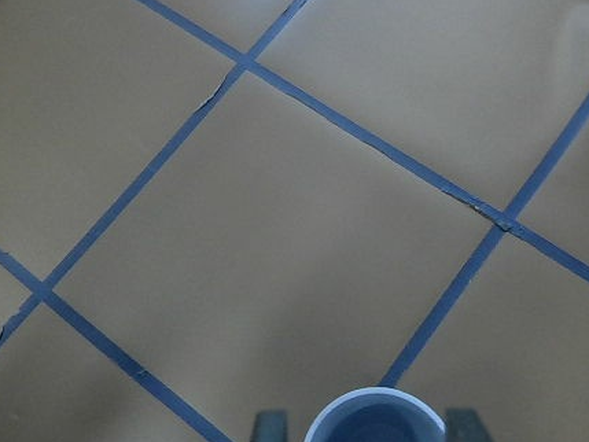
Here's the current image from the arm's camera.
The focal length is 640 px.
depth to the surface at (437, 438) (centimeters): 37
estimated depth of the surface at (573, 214) (centimeters): 45
the surface at (562, 336) depth value (centimeters): 42
the surface at (441, 398) z distance from camera (centimeters): 41
the surface at (231, 376) depth value (centimeters): 44
distance from the surface at (441, 398) to the surface at (562, 336) (centimeters): 9
camera depth of the surface at (298, 212) (centimeters): 47
the surface at (437, 438) to the surface at (231, 376) dist (centimeters): 15
